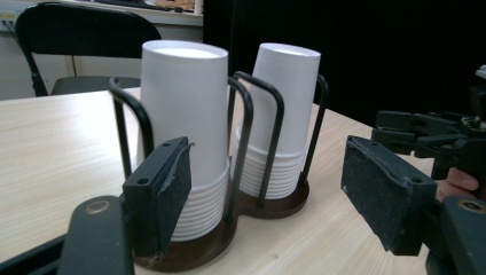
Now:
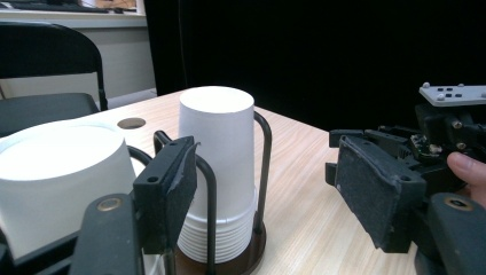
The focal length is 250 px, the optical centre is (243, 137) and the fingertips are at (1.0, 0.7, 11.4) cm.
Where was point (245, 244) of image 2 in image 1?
[292, 189]
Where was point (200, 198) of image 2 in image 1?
[264, 131]
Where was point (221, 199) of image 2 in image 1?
[282, 134]
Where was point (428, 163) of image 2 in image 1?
[475, 135]
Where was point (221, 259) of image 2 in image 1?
[271, 195]
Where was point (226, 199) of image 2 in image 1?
[287, 133]
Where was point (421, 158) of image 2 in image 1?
[469, 133]
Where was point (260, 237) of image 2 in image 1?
[304, 190]
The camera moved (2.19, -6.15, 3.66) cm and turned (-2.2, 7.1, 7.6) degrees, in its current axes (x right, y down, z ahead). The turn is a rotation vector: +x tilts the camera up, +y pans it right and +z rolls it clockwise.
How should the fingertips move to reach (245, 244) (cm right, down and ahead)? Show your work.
Same point in image 1: (292, 189)
Lens distortion: small
Corrected for the turn = (292, 189) rotated by (2.2, -7.1, -7.6) degrees = (266, 174)
Shift in y = 174 - 244 = -70 px
Pixels from centre = 174 - 137 = 37 px
Depth = (focal length × move down - pixels from centre × move ahead) / shift = (250 × (-6.15) - 37 × 3.66) / (-70) = (-1537.5 - 135.42) / (-70) = -1672.92 / (-70) = 23.9 cm
Right of the camera = (x - centre x) × depth / focal length = (245 - 243) × 23.9 / 250 = 0.2 cm
Down from the camera = (y - centre y) × depth / focal length = (244 - 137) × 23.9 / 250 = 10.2 cm
From the fingertips = (right, down, depth) - fingertips = (0.2, 10.2, 23.9) - (1.0, 0.7, 11.4) = (-0.8, 9.5, 12.5) cm
Between the fingers? no
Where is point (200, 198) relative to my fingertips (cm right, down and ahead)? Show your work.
Same point in image 1: (264, 131)
Lens distortion: small
Corrected for the turn = (264, 131) rotated by (2.2, -7.1, -7.6) degrees = (231, 121)
Shift in y = 121 - 198 = -77 px
Pixels from centre = 121 - 137 = -16 px
Depth = (focal length × move down - pixels from centre × move ahead) / shift = (250 × (-6.15) - (-16) × 3.66) / (-77) = (-1537.5 - (-58.56)) / (-77) = -1478.94 / (-77) = 19.2 cm
Right of the camera = (x - centre x) × depth / focal length = (200 - 243) × 19.2 / 250 = -3.3 cm
Down from the camera = (y - centre y) × depth / focal length = (198 - 137) × 19.2 / 250 = 4.7 cm
From the fingertips = (right, down, depth) - fingertips = (-3.3, 4.7, 19.2) - (1.0, 0.7, 11.4) = (-4.3, 4.0, 7.8) cm
Between the fingers? no
